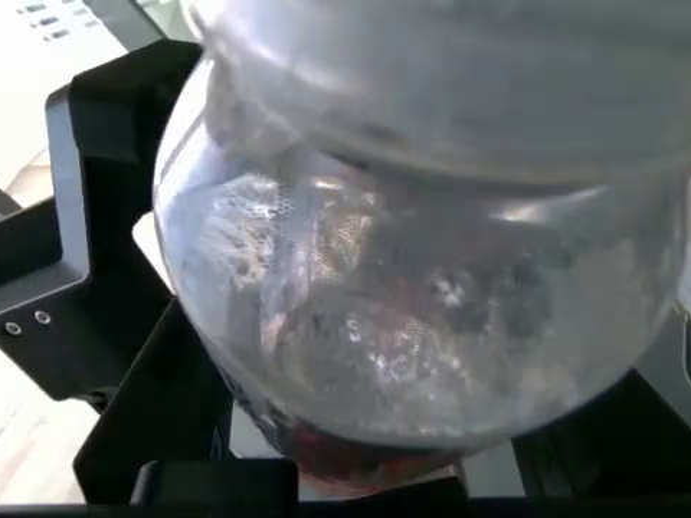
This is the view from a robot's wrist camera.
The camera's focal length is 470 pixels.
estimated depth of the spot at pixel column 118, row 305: 9.6in
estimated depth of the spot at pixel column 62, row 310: 9.2in
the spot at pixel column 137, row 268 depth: 9.8in
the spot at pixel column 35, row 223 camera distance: 8.8in
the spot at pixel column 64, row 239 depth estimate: 8.1in
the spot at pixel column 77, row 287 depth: 8.4in
